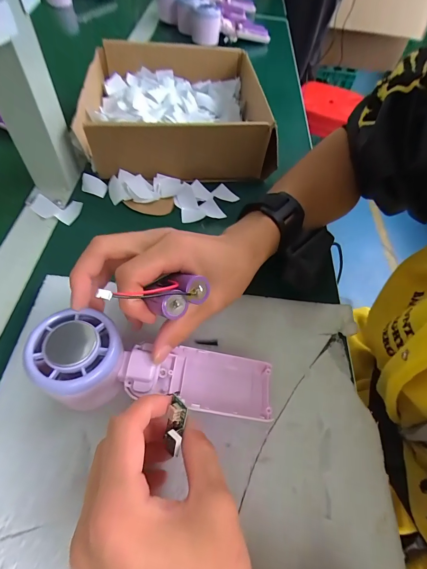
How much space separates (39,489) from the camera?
18.8 centimetres

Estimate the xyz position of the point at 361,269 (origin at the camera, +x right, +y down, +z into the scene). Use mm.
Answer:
(583, -60, 1175)

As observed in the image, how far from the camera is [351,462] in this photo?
21.2 centimetres

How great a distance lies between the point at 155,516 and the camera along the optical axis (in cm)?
12.8

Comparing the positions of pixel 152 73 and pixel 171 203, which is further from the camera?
pixel 152 73

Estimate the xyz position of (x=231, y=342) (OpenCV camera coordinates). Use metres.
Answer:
(0.016, 0.050, 0.258)

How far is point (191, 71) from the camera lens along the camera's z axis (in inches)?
17.59

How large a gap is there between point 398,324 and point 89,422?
0.813ft

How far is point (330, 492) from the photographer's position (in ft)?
0.662

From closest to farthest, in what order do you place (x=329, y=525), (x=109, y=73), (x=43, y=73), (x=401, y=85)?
(x=329, y=525) → (x=401, y=85) → (x=43, y=73) → (x=109, y=73)

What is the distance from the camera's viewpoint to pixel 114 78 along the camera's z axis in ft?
1.331

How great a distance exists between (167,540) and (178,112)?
415 millimetres

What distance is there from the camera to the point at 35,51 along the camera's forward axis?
10.38 inches

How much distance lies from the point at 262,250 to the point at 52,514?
0.230 metres

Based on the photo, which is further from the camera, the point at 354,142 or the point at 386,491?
the point at 354,142

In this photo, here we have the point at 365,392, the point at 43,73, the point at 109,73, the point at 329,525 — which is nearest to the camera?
the point at 329,525

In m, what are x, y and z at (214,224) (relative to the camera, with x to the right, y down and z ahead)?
(0.001, -0.068, 0.338)

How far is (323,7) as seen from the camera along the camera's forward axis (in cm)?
119.0

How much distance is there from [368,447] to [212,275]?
169 mm

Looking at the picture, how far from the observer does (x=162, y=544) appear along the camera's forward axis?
122 mm

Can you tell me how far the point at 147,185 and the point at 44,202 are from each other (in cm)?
11.3

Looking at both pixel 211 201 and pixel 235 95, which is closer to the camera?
pixel 211 201

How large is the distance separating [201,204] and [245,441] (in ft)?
0.812
